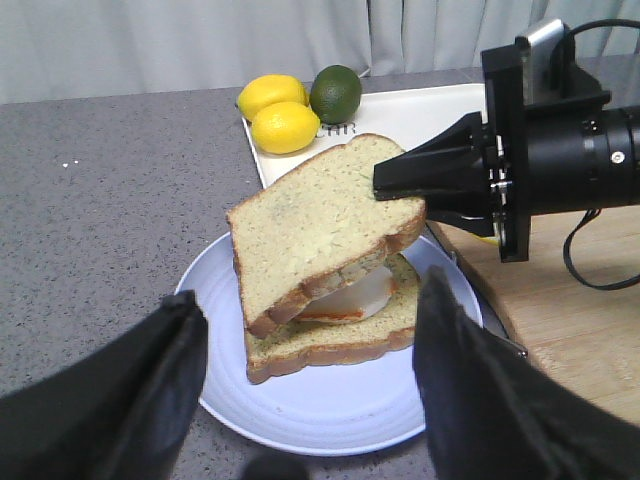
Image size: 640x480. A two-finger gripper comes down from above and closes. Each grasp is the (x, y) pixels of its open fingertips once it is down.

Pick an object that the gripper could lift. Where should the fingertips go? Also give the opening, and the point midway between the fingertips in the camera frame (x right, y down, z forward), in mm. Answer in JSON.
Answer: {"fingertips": [[247, 123], [323, 127]], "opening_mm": 88, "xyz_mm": [-40, -107, 568]}

